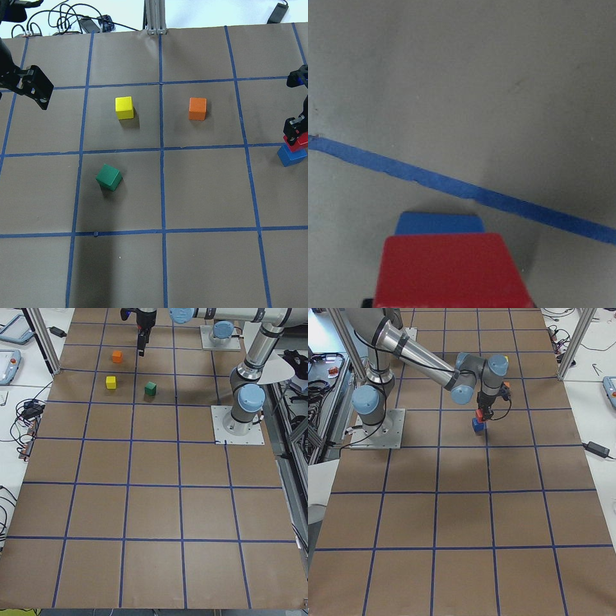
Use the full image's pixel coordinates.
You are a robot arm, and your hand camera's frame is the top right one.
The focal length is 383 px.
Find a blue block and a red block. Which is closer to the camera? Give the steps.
Blue block: at (441, 225), depth ≈ 21.2 cm
Red block: at (452, 304), depth ≈ 11.7 cm
Comparison: 11.7 < 21.2
Closer: red block
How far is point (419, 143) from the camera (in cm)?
21.7
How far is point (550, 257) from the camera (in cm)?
23.0
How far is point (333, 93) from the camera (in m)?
0.212
